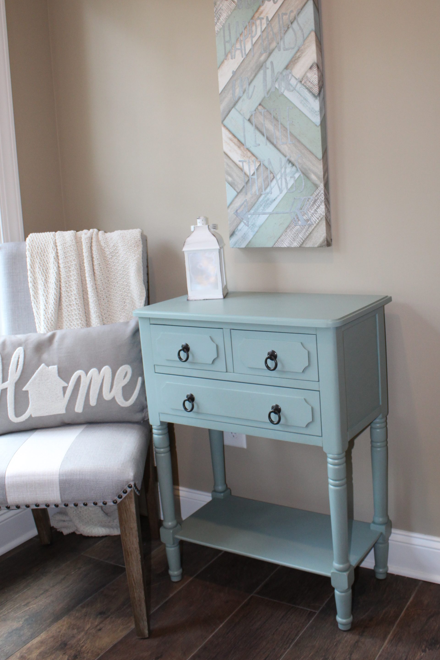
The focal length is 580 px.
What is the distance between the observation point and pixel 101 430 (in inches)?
67.0

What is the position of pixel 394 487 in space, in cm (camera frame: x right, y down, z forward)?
(53, 48, 175)

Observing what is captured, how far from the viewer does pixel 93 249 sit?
6.45 ft

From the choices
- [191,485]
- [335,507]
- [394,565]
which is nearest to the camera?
[335,507]

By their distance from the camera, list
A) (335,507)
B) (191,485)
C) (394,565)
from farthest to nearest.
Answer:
(191,485) → (394,565) → (335,507)

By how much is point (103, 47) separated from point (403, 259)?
4.32 ft

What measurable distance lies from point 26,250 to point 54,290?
0.17 metres

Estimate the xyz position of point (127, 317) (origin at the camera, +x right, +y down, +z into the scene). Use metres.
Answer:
(-0.31, -0.04, 1.97)

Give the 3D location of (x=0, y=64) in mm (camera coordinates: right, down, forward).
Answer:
(-761, -919, 2007)

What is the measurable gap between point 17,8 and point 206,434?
1.68 meters

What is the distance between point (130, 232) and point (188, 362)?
594 mm

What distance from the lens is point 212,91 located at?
186 centimetres

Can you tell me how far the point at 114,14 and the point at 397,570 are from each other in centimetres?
206

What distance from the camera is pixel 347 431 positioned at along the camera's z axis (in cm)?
144

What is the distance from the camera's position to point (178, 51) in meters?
1.90

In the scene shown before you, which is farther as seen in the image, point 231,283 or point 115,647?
point 231,283

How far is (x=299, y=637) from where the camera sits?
1.54m

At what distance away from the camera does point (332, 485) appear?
144 centimetres

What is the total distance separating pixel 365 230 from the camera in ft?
5.46

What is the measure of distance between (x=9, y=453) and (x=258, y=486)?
857 millimetres

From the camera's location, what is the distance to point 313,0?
62.5 inches

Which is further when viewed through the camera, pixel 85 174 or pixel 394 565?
pixel 85 174

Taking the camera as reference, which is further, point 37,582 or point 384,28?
point 37,582
